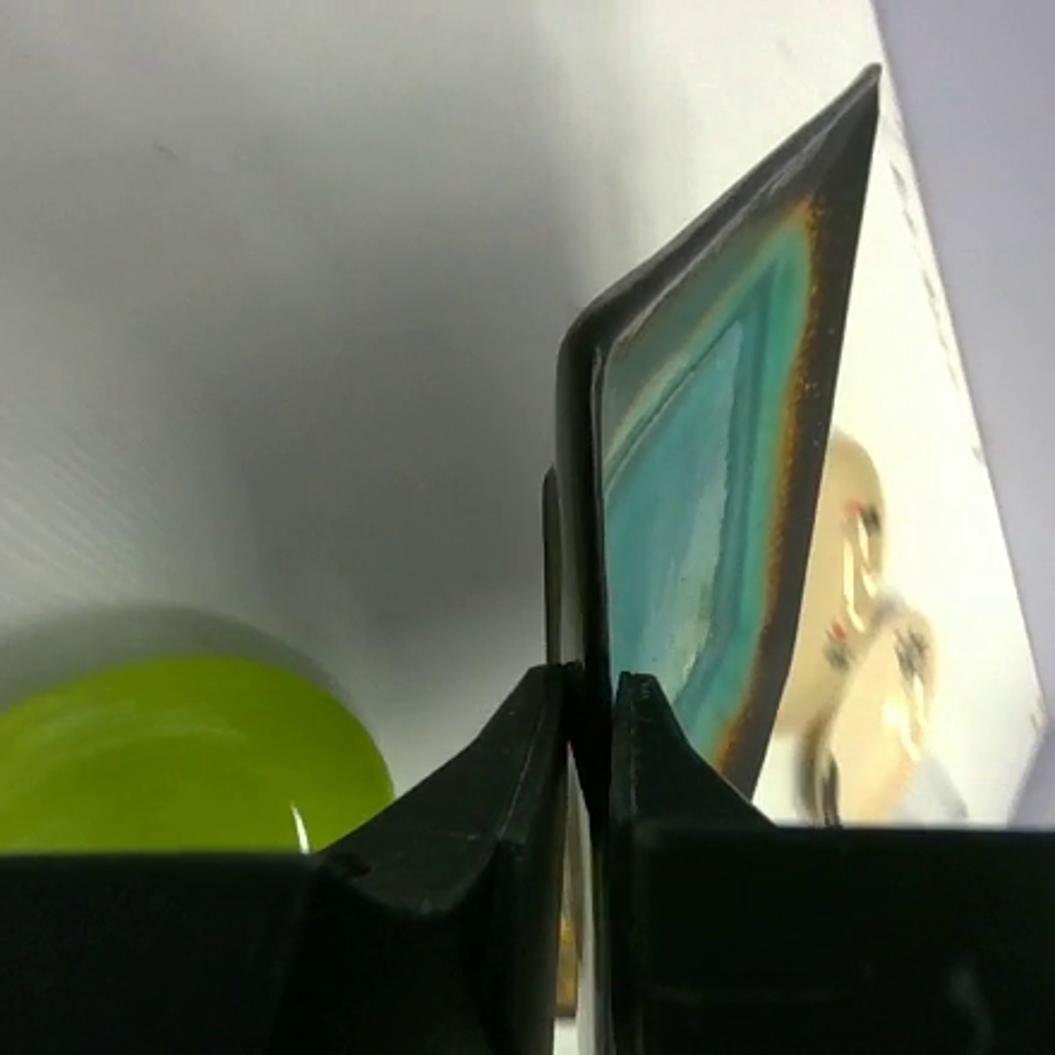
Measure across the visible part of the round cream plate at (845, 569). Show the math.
Actual span ~ 14.9 cm
Opposite edges: (817, 720), (867, 456)
Span in pixels = sqrt((867 - 817)**2 + (720 - 456)**2) = 269 px
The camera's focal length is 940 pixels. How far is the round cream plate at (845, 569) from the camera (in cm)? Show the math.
Distance from the camera = focal length * actual span / span in pixels = 940 * 14.9 / 269 = 52.1 cm
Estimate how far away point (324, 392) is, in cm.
25.1
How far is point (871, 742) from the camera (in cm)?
59.5
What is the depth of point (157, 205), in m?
0.209
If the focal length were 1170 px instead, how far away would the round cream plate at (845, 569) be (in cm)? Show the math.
Distance from the camera = focal length * actual span / span in pixels = 1170 * 14.9 / 269 = 64.8 cm
